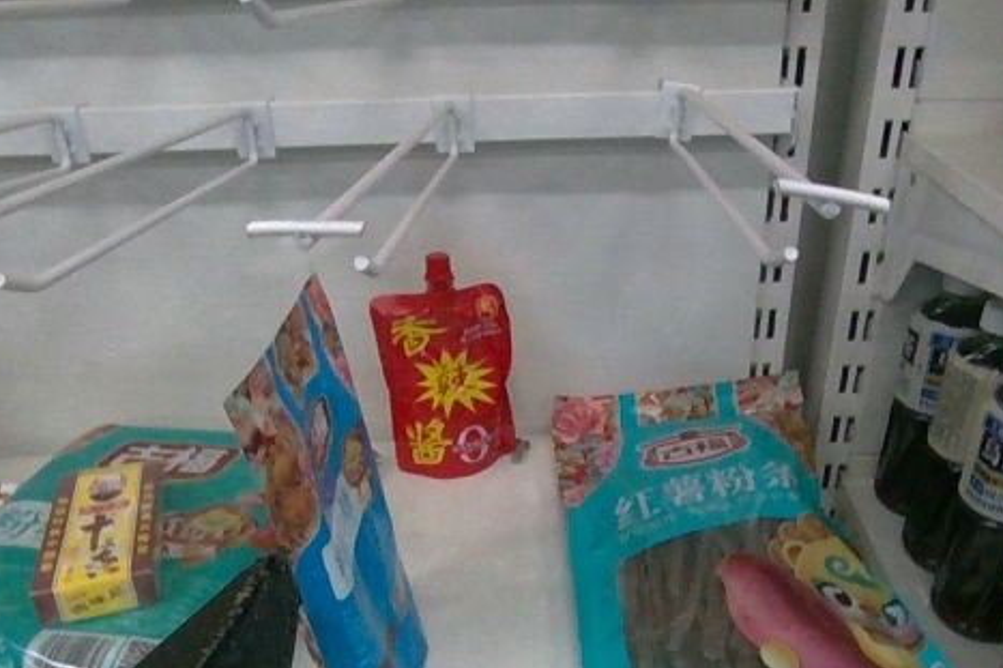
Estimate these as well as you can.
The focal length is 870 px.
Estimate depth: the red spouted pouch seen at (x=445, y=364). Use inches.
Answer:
Roughly 25.0 in
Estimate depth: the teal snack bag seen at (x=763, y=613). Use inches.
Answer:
Roughly 18.5 in
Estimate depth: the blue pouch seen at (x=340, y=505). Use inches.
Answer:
Roughly 16.8 in
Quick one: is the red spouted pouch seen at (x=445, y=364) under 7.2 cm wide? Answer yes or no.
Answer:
No
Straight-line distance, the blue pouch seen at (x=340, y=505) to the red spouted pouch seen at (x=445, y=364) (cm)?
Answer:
Roughly 22.4 cm
